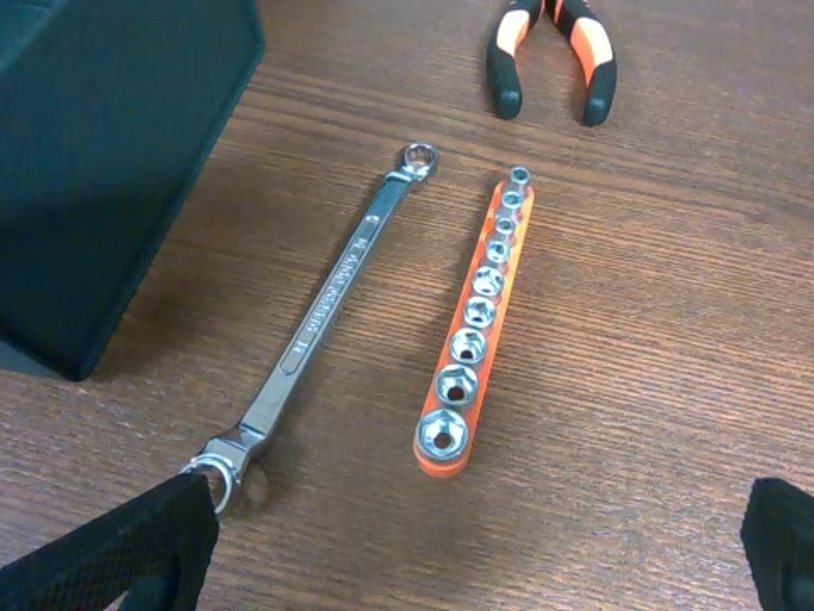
(1) After rotating this photo by 180 degrees, is the silver wrench near (233, 448) to the left or right of the pliers near (579, 26)?
Options: left | right
Solution: right
(2) Taking min over x of the image's centre point and the silver wrench near (233, 448), which would be picked, the object or the centre?
Options: the object | the centre
Solution: the object
